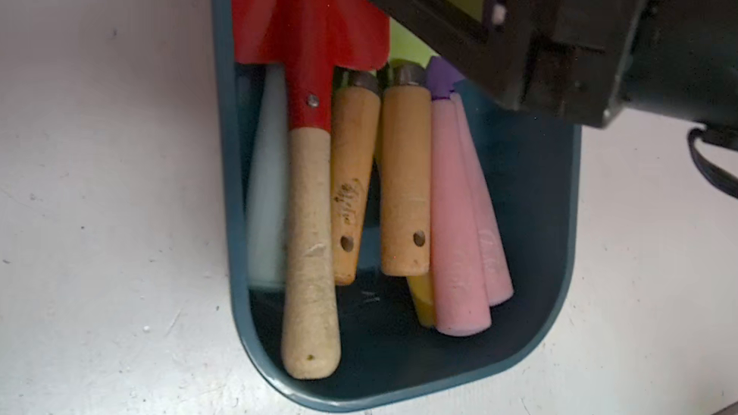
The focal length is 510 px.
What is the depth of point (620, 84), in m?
0.144
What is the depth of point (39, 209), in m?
0.198
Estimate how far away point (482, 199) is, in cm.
24.8
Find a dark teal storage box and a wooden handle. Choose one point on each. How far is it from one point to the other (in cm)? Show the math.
Dark teal storage box: pixel (399, 359), depth ≈ 22.6 cm
Wooden handle: pixel (308, 325), depth ≈ 18.7 cm
Gap in the image plane ≈ 4.1 cm
Depth gap = 22.6 − 18.7 = 3.9 cm
Distance = √(gap in the image plane² + depth gap²) = √(4.1² + 3.9²) = 5.7 cm
